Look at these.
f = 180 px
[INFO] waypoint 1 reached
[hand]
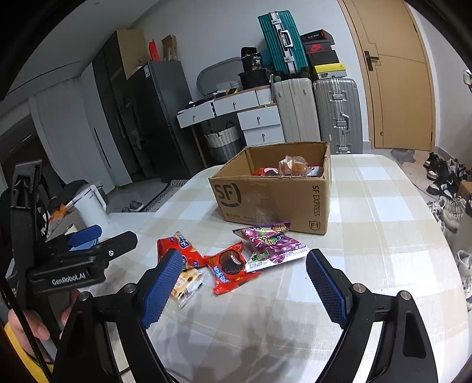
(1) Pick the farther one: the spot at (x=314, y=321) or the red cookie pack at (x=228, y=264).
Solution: The red cookie pack at (x=228, y=264).
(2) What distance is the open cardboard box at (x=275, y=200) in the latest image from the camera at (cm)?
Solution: Around 29 centimetres.
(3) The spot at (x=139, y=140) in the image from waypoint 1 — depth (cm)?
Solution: Around 221 centimetres.
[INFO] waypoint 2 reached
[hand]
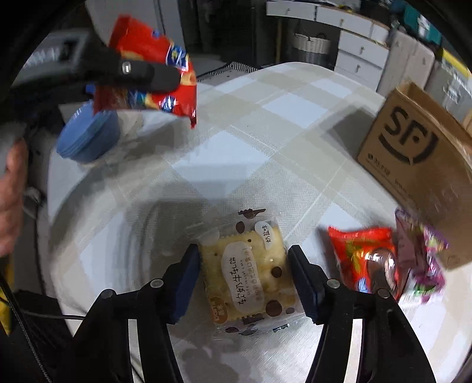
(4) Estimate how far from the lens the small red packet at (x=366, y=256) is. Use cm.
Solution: Around 10 centimetres.
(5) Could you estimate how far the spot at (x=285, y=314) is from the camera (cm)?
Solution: Around 10 centimetres.
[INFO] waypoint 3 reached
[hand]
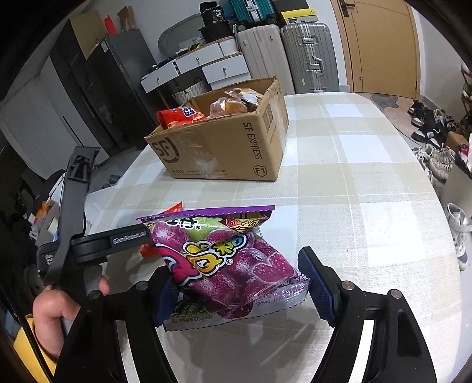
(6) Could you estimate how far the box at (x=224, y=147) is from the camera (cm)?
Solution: Around 23 centimetres.
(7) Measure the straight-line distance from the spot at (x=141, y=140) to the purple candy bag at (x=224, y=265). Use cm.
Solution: Around 252 centimetres.
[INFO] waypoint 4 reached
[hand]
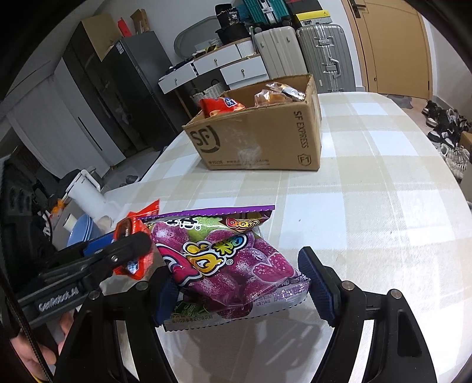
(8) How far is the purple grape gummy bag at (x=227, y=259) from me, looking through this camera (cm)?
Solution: Around 9 centimetres.
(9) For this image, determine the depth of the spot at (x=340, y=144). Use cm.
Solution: Around 26 centimetres.
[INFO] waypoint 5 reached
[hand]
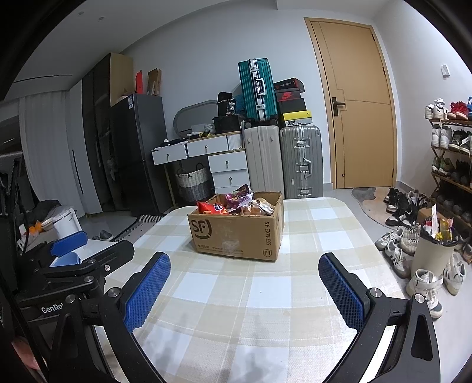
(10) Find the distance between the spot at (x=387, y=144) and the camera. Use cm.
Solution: Around 181 centimetres.
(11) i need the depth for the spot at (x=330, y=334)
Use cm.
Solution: Around 20 centimetres.
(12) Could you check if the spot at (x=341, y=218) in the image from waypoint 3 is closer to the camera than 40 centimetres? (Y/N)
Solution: Y.
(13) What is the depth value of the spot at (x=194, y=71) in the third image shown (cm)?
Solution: Around 134 centimetres.
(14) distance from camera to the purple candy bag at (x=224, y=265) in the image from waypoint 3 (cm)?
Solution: Around 9 centimetres.
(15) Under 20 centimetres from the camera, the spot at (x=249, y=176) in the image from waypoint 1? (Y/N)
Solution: N.
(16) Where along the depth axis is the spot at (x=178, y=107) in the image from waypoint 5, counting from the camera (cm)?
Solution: Around 215 centimetres.
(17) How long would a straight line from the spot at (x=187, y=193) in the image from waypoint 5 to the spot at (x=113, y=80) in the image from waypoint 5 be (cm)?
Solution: Around 214 centimetres.
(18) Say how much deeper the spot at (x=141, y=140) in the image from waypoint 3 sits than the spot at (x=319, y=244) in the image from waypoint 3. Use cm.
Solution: Around 185 centimetres.
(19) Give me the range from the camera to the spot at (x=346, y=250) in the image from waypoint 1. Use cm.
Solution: Around 24 centimetres.
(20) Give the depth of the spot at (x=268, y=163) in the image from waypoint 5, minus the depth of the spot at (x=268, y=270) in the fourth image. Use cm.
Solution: 166 centimetres.
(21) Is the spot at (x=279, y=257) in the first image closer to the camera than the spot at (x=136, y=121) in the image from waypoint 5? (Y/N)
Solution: Y.
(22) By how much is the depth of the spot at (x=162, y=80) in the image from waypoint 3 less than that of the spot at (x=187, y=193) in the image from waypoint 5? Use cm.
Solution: 71 centimetres.
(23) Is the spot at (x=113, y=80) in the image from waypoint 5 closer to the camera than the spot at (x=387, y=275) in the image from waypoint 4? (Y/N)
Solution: N.
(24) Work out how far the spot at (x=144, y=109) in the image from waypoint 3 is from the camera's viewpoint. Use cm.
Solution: Around 160 centimetres.
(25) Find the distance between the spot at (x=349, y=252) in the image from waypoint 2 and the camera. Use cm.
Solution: Around 11 centimetres.
